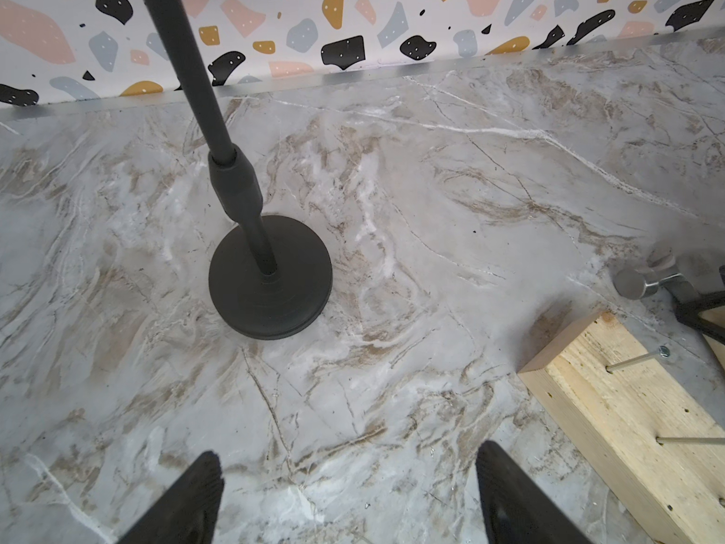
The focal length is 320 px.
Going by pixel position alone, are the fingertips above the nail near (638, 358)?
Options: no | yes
no
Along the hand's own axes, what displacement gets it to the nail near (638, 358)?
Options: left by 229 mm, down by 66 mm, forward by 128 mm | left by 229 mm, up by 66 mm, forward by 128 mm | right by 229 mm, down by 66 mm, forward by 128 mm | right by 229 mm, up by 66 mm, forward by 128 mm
right by 229 mm, down by 66 mm, forward by 128 mm
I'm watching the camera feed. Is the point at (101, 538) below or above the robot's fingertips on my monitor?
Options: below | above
below
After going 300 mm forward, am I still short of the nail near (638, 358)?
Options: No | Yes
No
